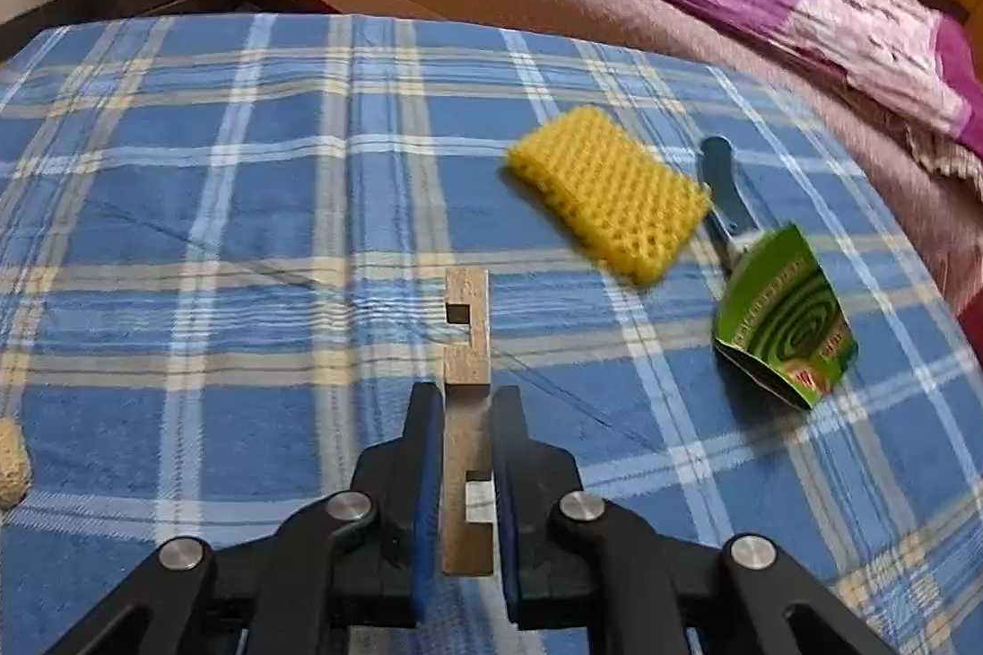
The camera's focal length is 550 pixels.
(1) If a gripper meant to grasp the leftmost of the green packet at (780, 327) or the yellow sponge in the image slipped onto the other one, which did it end up grasping?
Solution: the green packet
(2) If this image had been mistakenly mirrored left-to-right, on which side of the yellow sponge would the green packet at (780, 327) appear, left or right?
Solution: left
